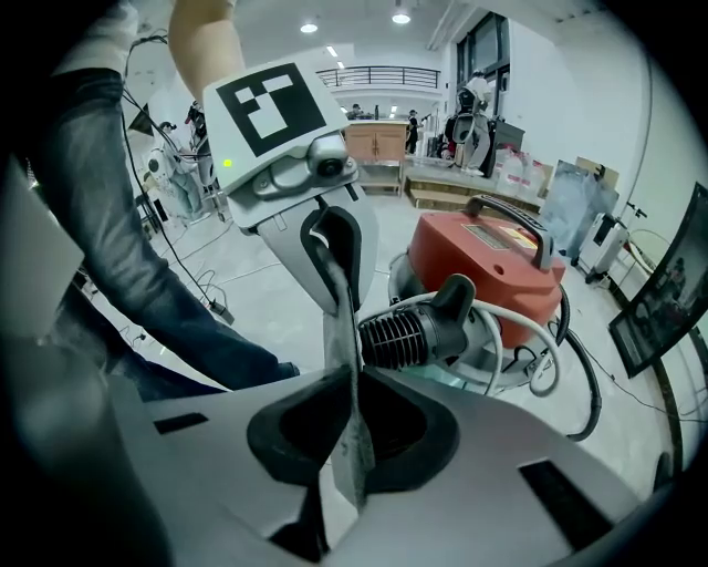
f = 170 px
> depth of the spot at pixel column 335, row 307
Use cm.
14 centimetres
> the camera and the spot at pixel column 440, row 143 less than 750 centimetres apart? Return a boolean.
True
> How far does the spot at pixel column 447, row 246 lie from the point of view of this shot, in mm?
163 millimetres
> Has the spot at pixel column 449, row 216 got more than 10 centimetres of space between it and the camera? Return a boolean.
True
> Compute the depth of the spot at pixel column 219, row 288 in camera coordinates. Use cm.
78 centimetres
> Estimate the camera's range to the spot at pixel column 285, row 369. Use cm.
40 centimetres
